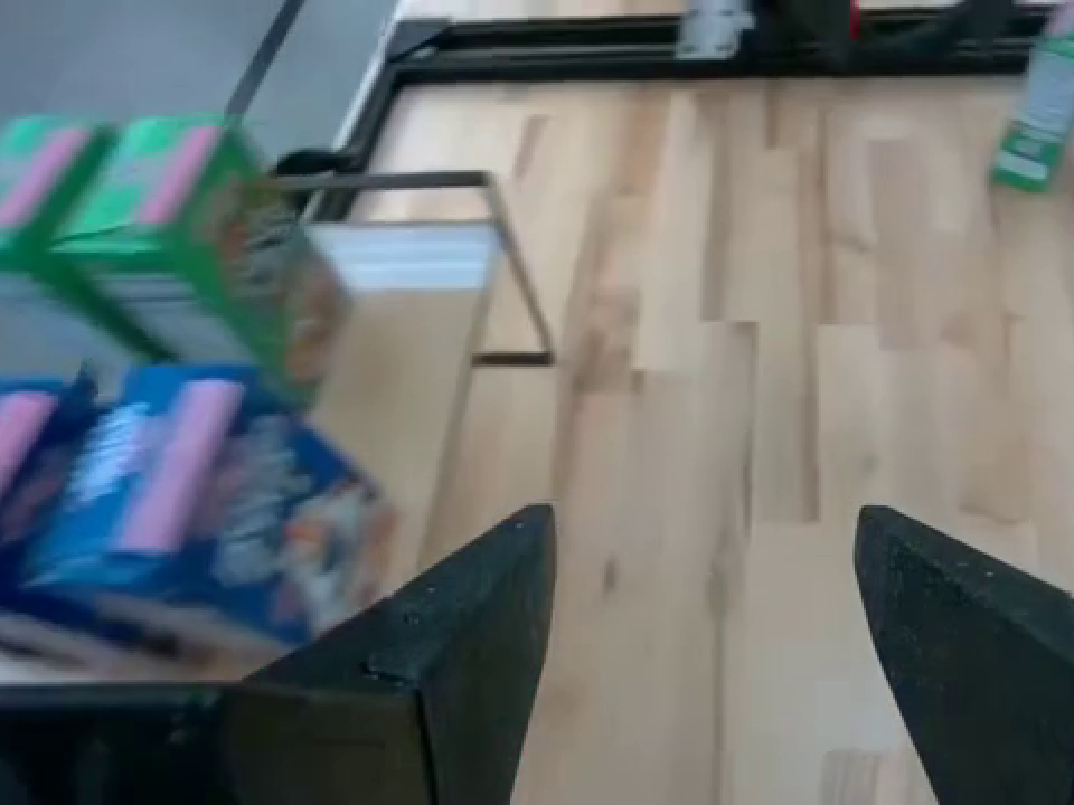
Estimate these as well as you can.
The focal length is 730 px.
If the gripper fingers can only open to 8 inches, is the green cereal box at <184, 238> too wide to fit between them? nope
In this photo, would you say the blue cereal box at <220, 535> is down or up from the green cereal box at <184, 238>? down
